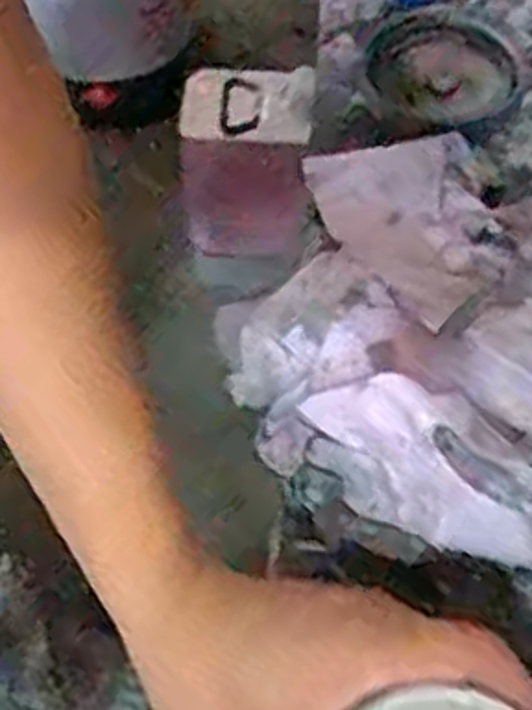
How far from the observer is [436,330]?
20.00 inches

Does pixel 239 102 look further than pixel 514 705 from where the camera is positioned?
Yes

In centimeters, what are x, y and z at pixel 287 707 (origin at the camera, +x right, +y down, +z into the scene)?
(0.7, 12.2, 40.1)

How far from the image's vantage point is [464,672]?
15.78 inches

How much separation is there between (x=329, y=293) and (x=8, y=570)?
0.57 metres

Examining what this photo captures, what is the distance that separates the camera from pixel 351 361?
0.50m

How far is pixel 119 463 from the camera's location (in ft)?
1.33

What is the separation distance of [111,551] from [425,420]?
14.3 centimetres

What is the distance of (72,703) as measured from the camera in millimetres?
1143

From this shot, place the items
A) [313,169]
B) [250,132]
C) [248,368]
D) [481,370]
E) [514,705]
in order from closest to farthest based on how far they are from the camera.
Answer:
[514,705]
[481,370]
[248,368]
[313,169]
[250,132]

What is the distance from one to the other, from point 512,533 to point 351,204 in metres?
0.21

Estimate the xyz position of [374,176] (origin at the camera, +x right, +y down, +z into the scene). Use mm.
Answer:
(57, -94, 589)

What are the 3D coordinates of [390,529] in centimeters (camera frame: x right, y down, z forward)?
(5.5, 7.6, 50.4)

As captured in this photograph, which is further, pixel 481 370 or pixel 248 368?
pixel 248 368

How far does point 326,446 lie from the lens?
509 millimetres

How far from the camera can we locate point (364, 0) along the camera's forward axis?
71.2 cm

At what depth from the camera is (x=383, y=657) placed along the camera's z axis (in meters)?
0.40

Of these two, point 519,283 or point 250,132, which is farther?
point 250,132

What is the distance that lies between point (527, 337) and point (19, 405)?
23.4 cm

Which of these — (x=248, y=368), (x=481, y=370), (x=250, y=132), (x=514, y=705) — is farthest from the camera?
(x=250, y=132)

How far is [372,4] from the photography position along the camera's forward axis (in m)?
0.71

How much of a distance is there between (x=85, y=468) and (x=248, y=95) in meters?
0.85

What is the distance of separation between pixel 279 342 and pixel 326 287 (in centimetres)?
3.7
